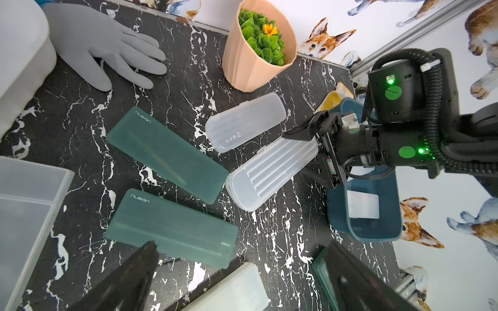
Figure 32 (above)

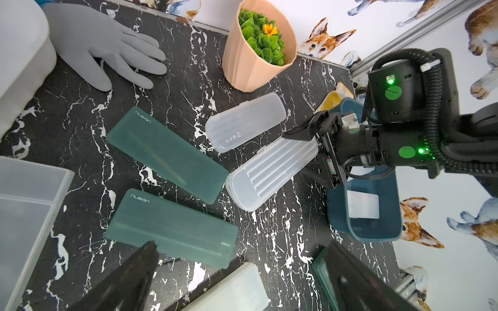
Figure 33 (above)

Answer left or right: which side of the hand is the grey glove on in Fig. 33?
left
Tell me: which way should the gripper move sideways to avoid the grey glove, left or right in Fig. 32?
right
